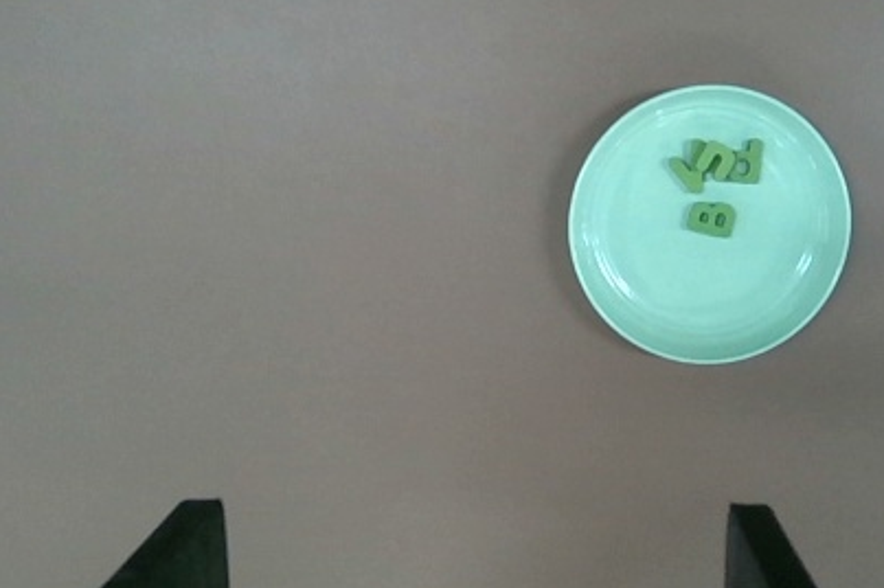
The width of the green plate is twenty centimetres.
